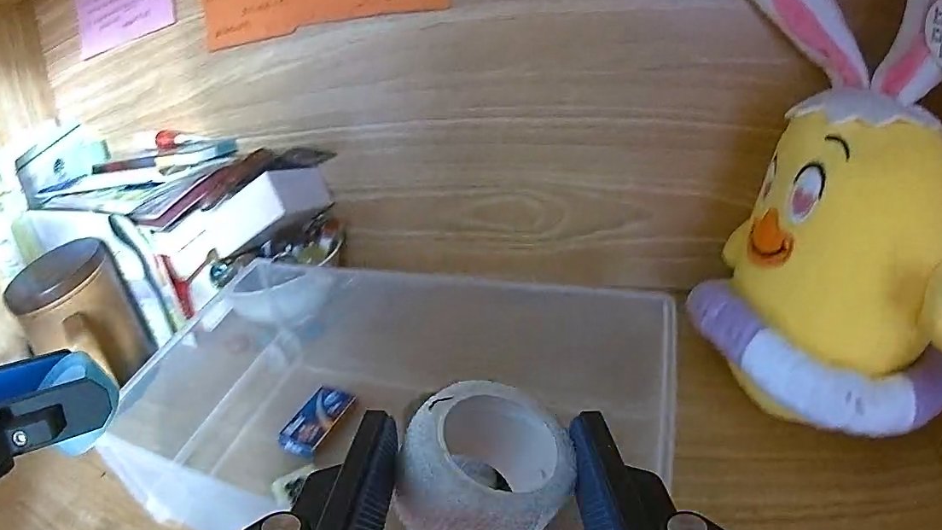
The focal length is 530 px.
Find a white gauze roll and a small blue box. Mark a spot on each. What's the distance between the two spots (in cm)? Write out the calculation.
White gauze roll: pixel (480, 517), depth: about 9.8 cm
Small blue box: pixel (316, 421), depth: about 29.1 cm
Difference in the image plane: about 9.9 cm
Depth difference = 29.1 - 9.8 = 19.3 cm
Straight-line distance = sqrt(difference in the image plane^2 + depth difference^2) = sqrt(9.9^2 + 19.3^2) = 21.7 cm
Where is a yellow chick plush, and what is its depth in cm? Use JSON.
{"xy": [856, 261], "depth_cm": 18.4}
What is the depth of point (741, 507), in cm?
22.3
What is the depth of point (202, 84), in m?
0.38
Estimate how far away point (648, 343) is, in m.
0.27
